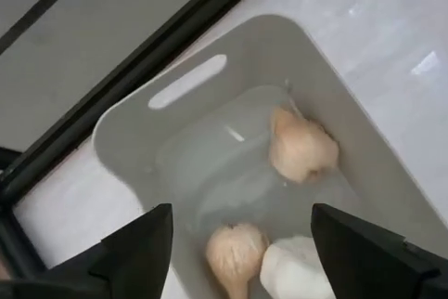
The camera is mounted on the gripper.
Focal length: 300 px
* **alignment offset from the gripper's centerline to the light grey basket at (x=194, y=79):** 1.0in to the left, then 1.7in up.
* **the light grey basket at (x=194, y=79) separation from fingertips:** 5.4in.
